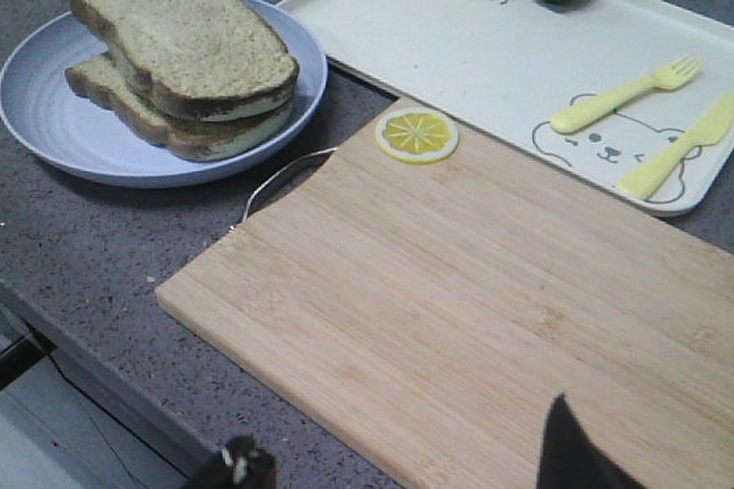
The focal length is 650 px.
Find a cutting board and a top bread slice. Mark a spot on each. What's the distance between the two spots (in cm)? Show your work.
Cutting board: at (422, 306), depth ≈ 36.6 cm
Top bread slice: at (204, 59), depth ≈ 42.9 cm
Difference in the image plane ≈ 21.3 cm
Depth difference = 42.9 − 36.6 = 6.3 cm
Distance = √(difference in the image plane² + depth difference²) = √(21.3² + 6.3²) = 22.2 cm
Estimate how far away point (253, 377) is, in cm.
35.0
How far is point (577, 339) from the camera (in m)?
0.358
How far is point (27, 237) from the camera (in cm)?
40.3
